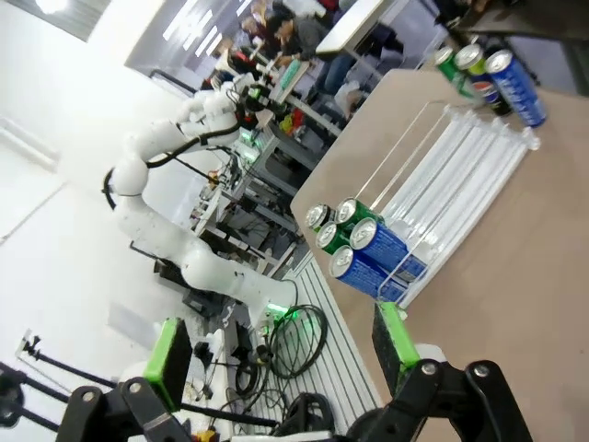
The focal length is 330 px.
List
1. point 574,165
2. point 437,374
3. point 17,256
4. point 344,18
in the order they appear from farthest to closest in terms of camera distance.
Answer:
point 17,256
point 344,18
point 574,165
point 437,374

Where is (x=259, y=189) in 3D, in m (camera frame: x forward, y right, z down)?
(2.953, -0.316, -0.358)

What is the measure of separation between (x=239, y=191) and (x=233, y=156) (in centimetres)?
35.8

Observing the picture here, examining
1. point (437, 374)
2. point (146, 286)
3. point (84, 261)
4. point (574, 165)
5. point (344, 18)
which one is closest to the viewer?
point (437, 374)

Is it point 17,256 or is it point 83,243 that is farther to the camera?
point 83,243

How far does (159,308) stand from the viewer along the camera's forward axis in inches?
131.53

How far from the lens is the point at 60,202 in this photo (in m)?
3.35

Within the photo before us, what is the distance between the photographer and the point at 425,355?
10.2cm

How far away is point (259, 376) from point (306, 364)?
0.24 meters

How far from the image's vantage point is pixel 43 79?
3.01m

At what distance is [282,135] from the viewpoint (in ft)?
9.11

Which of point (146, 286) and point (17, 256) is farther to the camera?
point (146, 286)

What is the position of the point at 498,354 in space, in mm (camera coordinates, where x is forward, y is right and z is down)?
(348, 257, 158)

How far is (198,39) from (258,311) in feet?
16.83

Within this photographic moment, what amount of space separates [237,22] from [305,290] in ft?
17.27

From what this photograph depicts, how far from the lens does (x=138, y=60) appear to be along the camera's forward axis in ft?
11.97

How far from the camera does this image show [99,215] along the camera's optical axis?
147.96 inches

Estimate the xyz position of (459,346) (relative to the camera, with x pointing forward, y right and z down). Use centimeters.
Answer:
(40.4, 22.7, 16.1)

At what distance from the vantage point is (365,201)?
2.547 feet

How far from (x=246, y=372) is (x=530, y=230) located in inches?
40.08

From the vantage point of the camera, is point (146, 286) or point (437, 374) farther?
point (146, 286)

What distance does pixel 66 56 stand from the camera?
2999mm

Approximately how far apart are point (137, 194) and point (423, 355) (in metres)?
0.94
